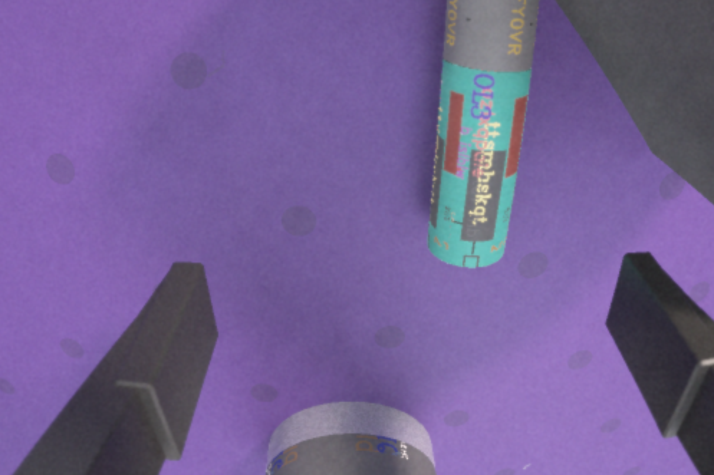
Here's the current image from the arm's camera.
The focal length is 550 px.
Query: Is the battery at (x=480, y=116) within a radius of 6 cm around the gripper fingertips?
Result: Yes
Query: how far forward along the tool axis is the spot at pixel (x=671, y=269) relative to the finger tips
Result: 4.7 cm from the fingertips.
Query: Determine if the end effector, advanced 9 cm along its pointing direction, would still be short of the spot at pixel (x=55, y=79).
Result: No
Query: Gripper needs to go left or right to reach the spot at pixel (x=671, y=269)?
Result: Looks like right.
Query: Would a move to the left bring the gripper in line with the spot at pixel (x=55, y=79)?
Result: Yes
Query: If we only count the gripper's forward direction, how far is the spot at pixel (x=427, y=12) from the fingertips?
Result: The spot at pixel (x=427, y=12) is 4.4 cm ahead.
